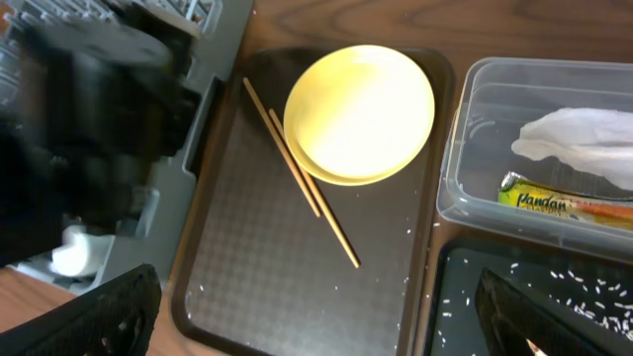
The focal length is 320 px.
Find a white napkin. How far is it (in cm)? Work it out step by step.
Location: (579, 143)
Endpoints: (572, 167), (591, 108)
Size in pixels = sqrt((591 - 572)^2 + (167 - 108)^2) = 62 px
Physical size ≈ 5.7 cm
Depth = focal length * physical size / size in pixels = 320 * 5.7 / 62 = 29.4 cm
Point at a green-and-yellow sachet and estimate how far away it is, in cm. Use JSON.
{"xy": [565, 198], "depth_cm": 30.8}
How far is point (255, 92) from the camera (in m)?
0.469
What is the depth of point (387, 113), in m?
0.400
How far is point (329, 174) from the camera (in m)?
0.399
